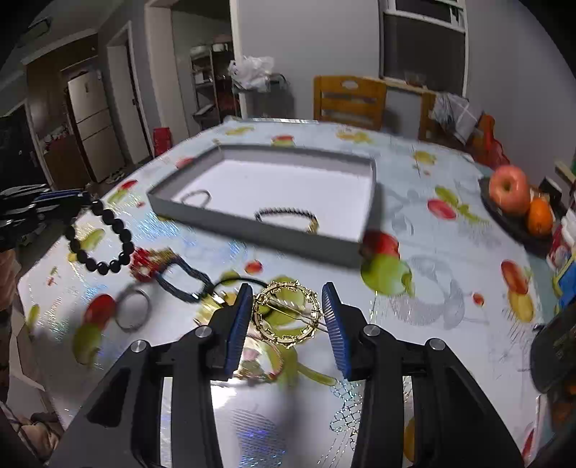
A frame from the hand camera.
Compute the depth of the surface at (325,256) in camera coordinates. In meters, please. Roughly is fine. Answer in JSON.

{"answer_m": 0.21}

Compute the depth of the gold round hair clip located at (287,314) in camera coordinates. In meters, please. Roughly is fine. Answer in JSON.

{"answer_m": 0.17}

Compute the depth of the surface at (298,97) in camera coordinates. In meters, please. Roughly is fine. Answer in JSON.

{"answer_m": 1.22}

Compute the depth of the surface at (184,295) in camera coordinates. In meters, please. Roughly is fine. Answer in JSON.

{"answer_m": 0.19}

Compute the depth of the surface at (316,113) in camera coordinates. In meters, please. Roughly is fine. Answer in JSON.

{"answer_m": 1.13}

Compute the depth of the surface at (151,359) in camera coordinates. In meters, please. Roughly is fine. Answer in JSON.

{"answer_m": 0.06}

